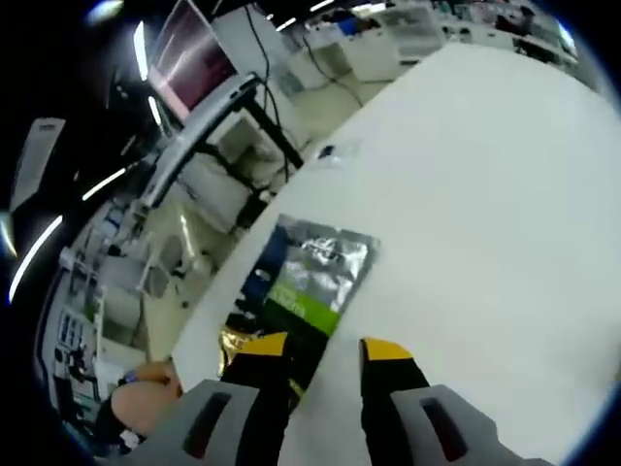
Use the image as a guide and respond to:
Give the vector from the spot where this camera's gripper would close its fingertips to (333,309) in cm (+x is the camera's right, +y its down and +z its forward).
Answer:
(-0.4, -0.8, 1.4)

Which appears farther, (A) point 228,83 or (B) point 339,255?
(A) point 228,83

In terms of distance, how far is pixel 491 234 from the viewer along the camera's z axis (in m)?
0.111

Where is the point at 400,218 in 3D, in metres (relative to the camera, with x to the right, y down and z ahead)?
(0.061, -0.019, 0.154)

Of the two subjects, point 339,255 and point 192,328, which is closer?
point 339,255

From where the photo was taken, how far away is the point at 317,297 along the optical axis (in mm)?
151

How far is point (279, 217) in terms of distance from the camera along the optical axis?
22.0 centimetres

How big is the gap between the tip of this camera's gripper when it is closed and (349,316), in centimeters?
1.2

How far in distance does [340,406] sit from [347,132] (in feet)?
0.974

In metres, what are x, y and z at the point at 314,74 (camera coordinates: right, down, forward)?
(-0.120, -2.409, 2.209)

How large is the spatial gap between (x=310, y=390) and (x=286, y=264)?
10.8 cm

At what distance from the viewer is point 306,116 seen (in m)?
2.084

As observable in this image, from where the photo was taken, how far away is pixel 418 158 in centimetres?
17.3

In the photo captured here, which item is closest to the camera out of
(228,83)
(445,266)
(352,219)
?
(445,266)

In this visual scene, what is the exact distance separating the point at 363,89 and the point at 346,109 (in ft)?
1.631

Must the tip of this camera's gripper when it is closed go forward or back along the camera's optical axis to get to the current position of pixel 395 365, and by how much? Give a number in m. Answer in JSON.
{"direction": "back", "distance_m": 0.054}

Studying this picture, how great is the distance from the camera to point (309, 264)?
17.0 cm

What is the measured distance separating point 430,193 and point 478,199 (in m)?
0.043

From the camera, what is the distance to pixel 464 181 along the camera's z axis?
5.50 inches

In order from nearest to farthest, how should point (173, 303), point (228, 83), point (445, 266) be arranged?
point (445, 266), point (228, 83), point (173, 303)

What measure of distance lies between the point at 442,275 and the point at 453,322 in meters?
0.033

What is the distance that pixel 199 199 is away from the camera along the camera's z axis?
1.280 m

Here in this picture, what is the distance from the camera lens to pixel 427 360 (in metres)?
0.098

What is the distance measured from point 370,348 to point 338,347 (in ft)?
0.134

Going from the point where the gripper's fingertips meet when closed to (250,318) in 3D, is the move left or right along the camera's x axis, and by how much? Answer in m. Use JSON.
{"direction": "left", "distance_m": 0.077}

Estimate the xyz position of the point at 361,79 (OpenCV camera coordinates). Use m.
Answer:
(0.469, -2.014, 1.907)
